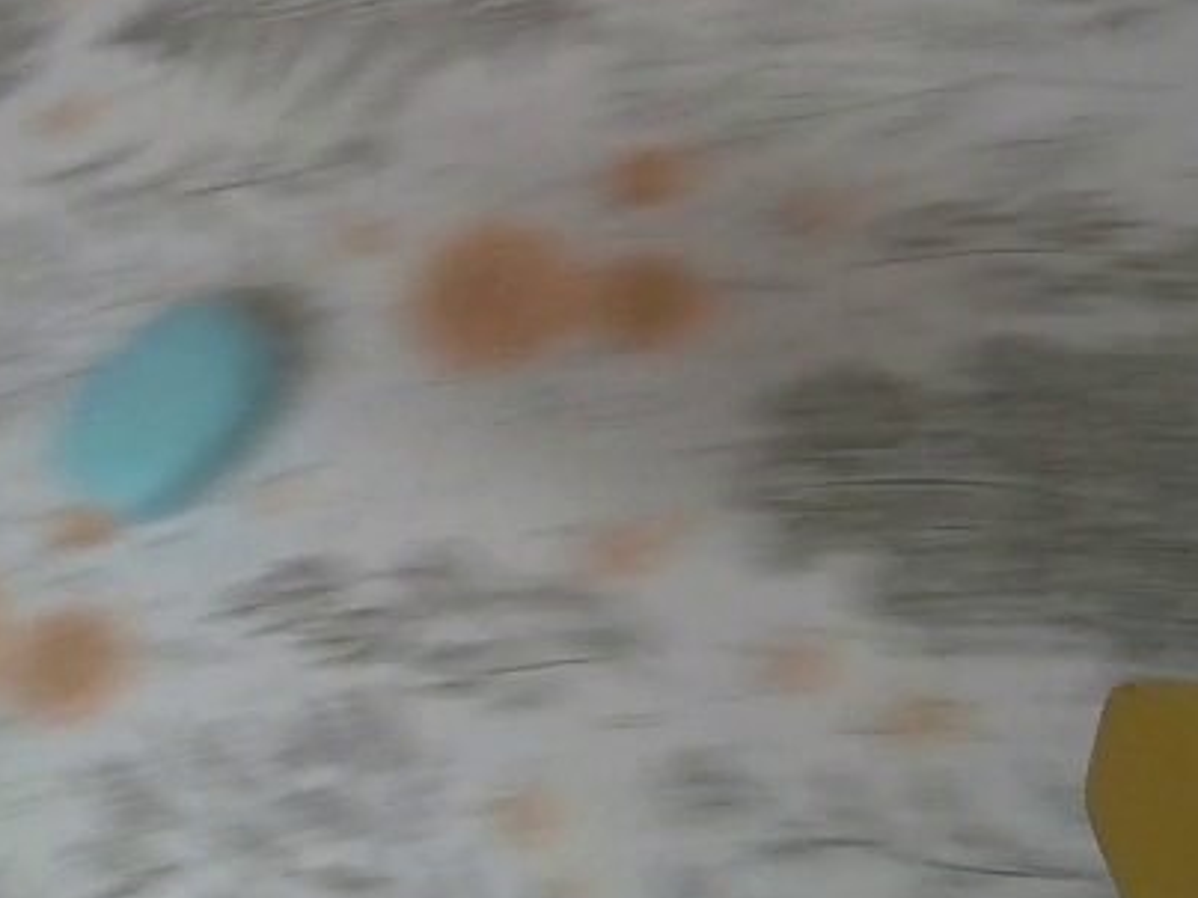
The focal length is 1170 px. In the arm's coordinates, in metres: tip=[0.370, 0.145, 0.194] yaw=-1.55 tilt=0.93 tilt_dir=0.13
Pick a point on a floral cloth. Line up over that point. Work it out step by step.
Floral cloth: pixel (807, 126)
Where the gripper would land: (636, 851)
Error right in the picture ≈ 0.061 m
Error up in the picture ≈ 0.183 m
Picture right, in the arm's axes = (cos(yaw), sin(yaw)) = (cos(-1.55), sin(-1.55)) = (0.021, -1.000)
Picture up, in the arm's axes = (-sin(yaw), cos(yaw)) = (1.000, 0.021)
Move = error right * picture right + error up * picture up = 0.061 * (0.021, -1.000) + 0.183 * (1.000, 0.021) = (0.184, -0.057) m
Goal = tip + move = (0.370, 0.145) + (0.184, -0.057) = (0.554, 0.088) m
Distance to move = sqrt(0.184^2 + (-0.057)^2) = 0.193 m
Already lined up (within 0.02 m)? 0.193 >= 0.02, so no
